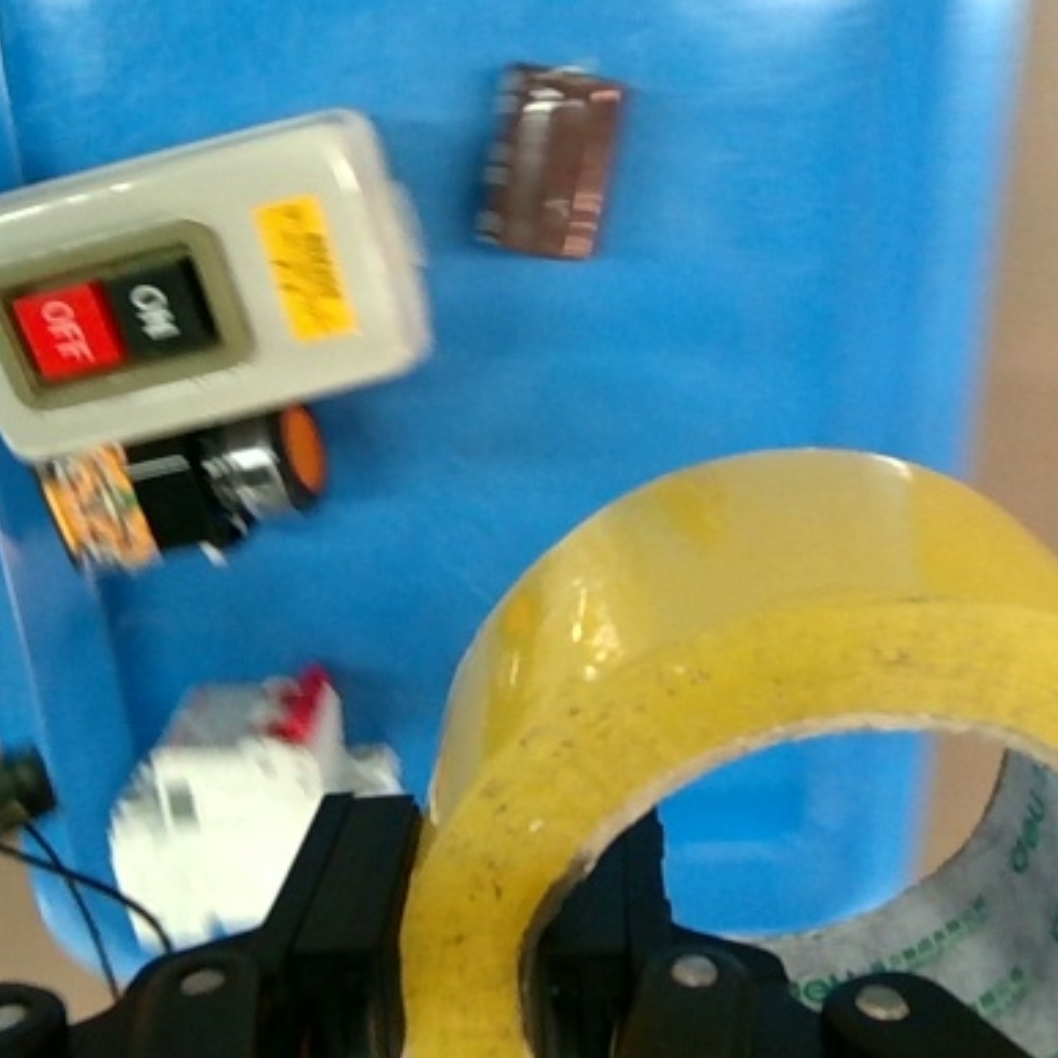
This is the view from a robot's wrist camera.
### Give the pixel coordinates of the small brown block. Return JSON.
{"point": [546, 160]}

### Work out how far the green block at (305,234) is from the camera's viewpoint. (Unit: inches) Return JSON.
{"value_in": null}

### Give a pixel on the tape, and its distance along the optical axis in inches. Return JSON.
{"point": [842, 637], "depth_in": 4.2}

